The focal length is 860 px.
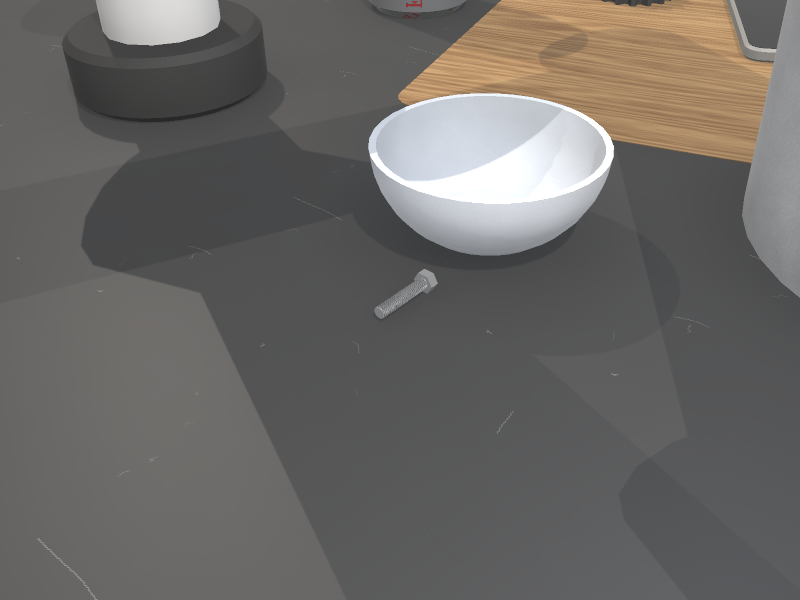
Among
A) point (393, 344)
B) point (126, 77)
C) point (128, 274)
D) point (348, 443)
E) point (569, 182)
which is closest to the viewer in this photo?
point (348, 443)

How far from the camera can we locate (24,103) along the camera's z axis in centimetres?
48.3

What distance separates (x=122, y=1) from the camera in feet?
1.453

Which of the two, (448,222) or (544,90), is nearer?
(448,222)

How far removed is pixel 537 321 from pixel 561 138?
0.099 metres

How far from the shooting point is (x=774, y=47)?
1.667 feet

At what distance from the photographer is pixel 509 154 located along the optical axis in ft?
1.273

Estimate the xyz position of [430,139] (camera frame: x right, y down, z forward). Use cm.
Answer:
(1.4, -7.1, 38.4)

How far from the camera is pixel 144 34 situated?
452 millimetres

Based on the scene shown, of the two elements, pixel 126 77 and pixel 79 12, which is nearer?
pixel 126 77

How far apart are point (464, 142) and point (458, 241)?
0.079 meters

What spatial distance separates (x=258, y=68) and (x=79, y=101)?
0.099 meters

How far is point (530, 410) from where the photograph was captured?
0.915 feet

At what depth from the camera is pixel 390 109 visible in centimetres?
46.8

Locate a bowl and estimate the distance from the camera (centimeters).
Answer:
(490, 166), 39.0 centimeters

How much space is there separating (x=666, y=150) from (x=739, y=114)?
62 millimetres

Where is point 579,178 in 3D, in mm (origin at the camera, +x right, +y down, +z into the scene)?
(75, -51, 362)

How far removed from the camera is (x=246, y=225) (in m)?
0.374
